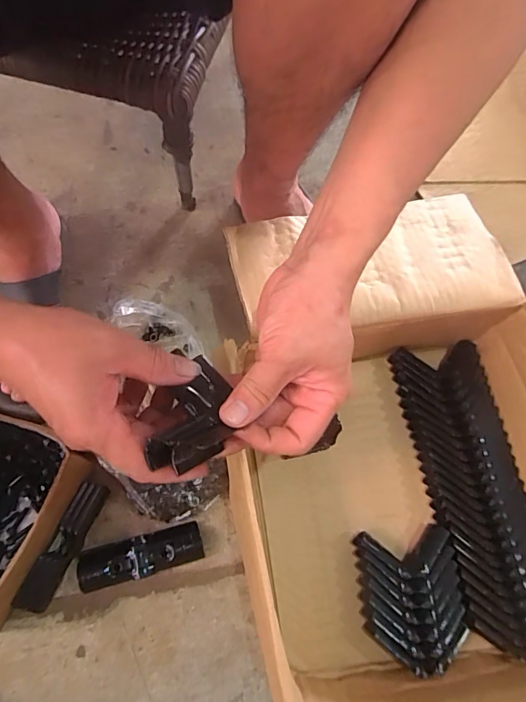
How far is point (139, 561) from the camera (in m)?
0.449
